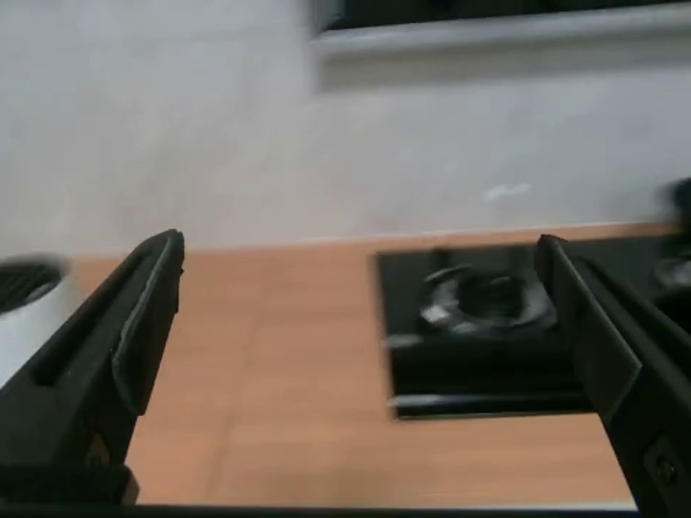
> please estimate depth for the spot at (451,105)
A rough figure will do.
Around 87 cm.
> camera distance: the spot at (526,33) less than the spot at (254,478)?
No.
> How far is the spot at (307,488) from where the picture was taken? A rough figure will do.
Around 47 cm.
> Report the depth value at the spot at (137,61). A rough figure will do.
Around 82 cm.
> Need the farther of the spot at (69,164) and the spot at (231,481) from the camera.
The spot at (69,164).
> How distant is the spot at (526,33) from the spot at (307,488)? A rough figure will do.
Around 72 cm.
